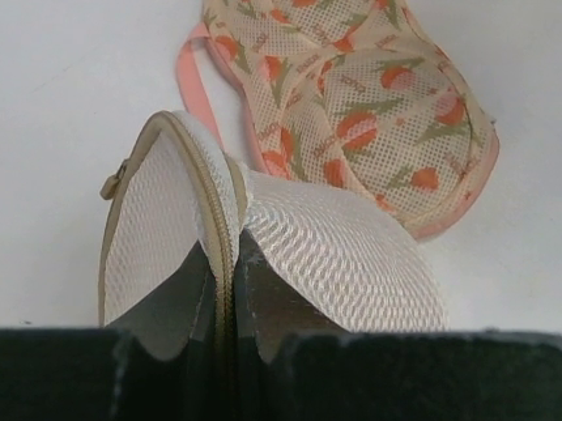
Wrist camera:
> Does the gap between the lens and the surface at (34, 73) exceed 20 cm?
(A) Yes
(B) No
A
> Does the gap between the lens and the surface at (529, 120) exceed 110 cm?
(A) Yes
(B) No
B
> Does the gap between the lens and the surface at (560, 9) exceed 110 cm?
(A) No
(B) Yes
A
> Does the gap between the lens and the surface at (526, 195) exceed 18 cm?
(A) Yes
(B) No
A
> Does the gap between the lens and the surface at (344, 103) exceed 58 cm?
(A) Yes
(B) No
B
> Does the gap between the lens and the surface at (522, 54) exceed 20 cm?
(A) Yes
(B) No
A
